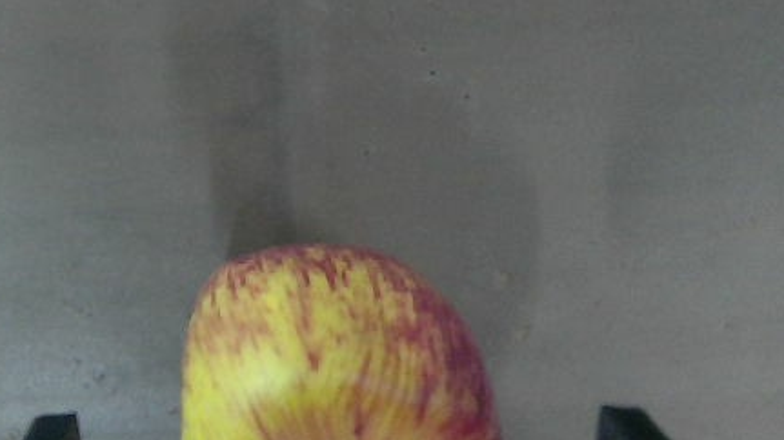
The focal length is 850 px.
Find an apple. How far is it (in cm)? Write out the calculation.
Position in the image: (342, 437)
Edge pixels: (182, 404), (493, 404)
Size in pixels = 493 - 182 = 311 px
Real size ≈ 5.3 cm
Distance = focal length × real size / size in pixels = 850 × 5.3 / 311 = 14.5 cm
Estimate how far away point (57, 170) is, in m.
0.193
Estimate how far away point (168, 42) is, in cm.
19.1
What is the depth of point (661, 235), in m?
0.195
